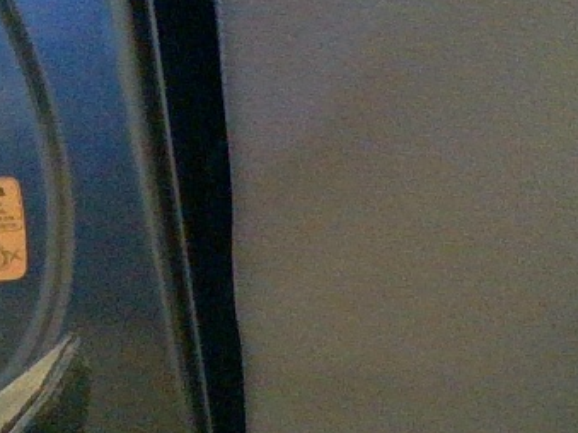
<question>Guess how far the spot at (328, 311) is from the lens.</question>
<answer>382 mm</answer>
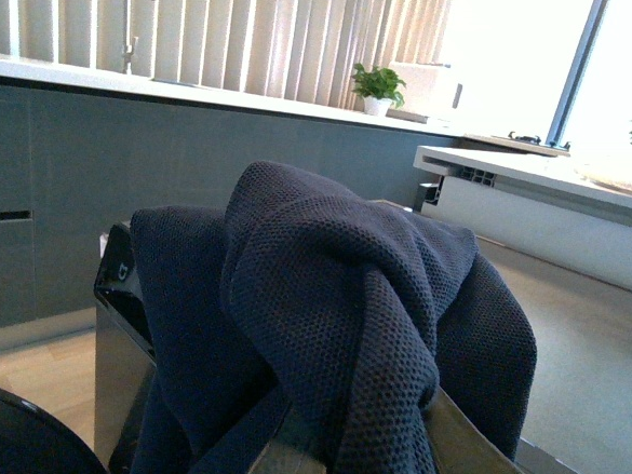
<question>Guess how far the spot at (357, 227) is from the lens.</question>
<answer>77 mm</answer>
